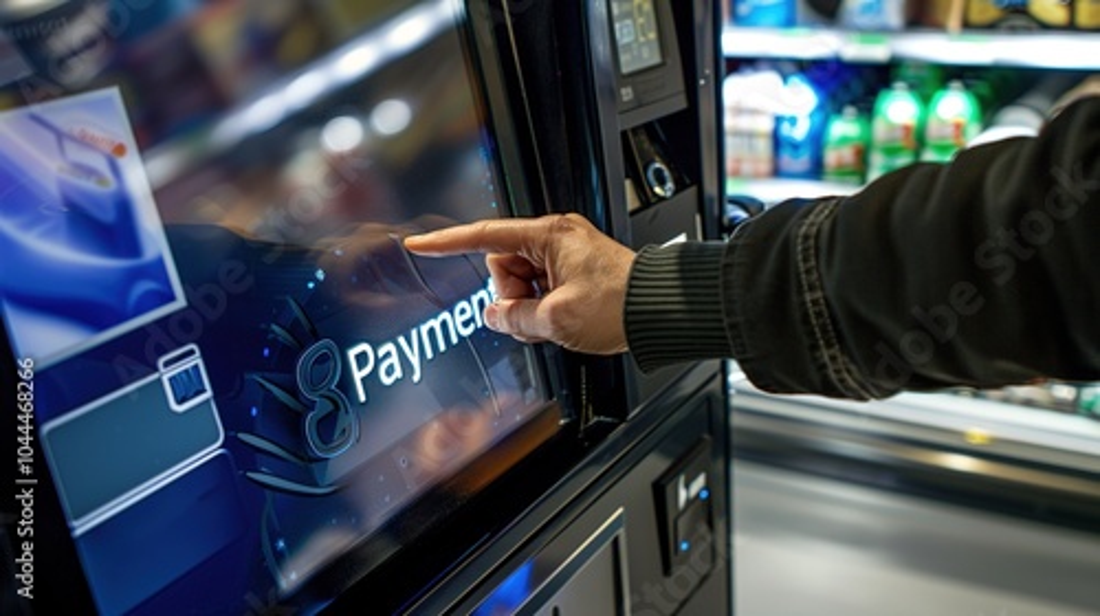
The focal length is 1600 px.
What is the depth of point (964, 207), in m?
1.158
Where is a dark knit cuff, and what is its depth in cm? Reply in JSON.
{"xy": [676, 304], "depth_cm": 122.8}
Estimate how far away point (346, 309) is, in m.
1.208
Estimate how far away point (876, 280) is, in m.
1.171
